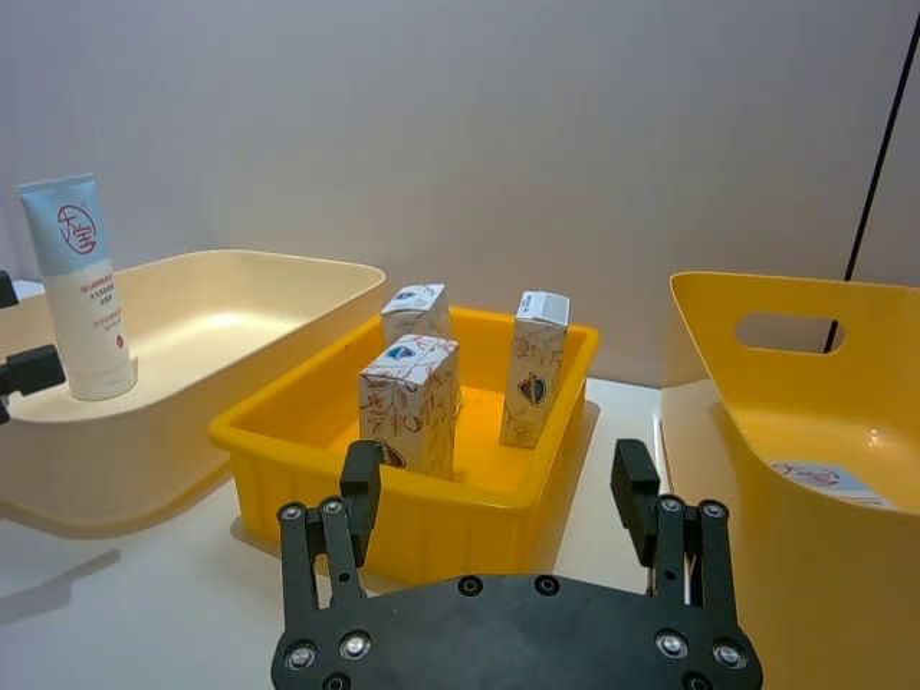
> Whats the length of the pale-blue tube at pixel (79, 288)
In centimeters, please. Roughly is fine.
around 18 cm
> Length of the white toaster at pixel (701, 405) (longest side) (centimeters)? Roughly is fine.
This image doesn't seem to have a white toaster in it.
